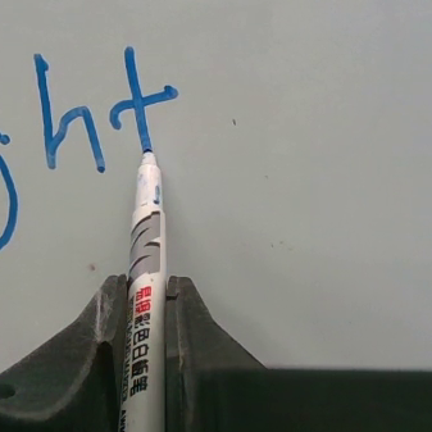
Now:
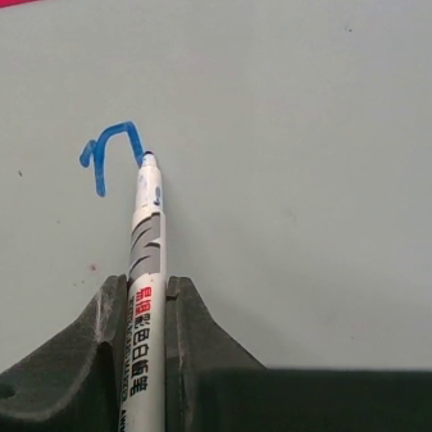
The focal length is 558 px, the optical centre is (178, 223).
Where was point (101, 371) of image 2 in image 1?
on the gripper
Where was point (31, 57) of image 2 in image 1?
out of view
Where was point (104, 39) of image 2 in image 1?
out of view
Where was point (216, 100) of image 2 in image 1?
out of view
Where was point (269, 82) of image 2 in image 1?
out of view
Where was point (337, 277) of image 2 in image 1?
out of view
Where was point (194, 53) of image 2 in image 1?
out of view
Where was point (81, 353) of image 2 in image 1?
on the gripper
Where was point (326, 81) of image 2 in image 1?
out of view
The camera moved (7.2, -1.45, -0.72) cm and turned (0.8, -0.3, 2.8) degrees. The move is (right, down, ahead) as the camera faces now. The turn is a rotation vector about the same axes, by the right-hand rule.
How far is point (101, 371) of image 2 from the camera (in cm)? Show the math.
Same point in image 1: it moves with the camera, so can't triangulate
Depth ~ 8.3 cm
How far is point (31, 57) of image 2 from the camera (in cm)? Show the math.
Same point in image 1: out of view, so can't triangulate
Depth ~ 17.8 cm
